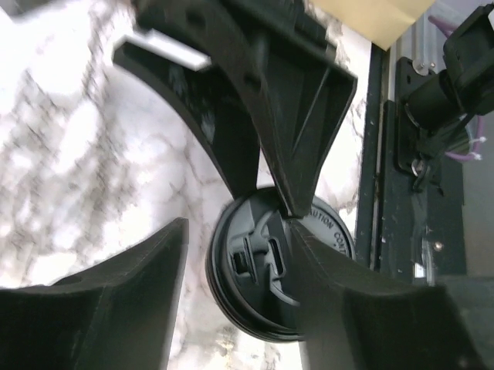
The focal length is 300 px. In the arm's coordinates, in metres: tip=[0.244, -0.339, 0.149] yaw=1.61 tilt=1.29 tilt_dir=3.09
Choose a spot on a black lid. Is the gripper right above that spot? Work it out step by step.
Black lid: at (248, 261)
Spot straight below the gripper: (229, 233)
Error right in the image: about 0.009 m
Error up in the image: about -0.014 m
Image right, in the arm's axes = (cos(yaw), sin(yaw)) = (cos(1.61), sin(1.61)) = (-0.039, 0.999)
Image up, in the arm's axes = (-sin(yaw), cos(yaw)) = (-0.999, -0.039)
Move = error right * image right + error up * image up = 0.009 * (-0.039, 0.999) + (-0.014) * (-0.999, -0.039) = (0.014, 0.010) m
New position = tip + move = (0.244, -0.339) + (0.014, 0.010) = (0.258, -0.329) m
Distance to move = sqrt(0.014^2 + 0.010^2) = 0.017 m
Lined up (within 0.02 m)? 0.017 < 0.02, so yes
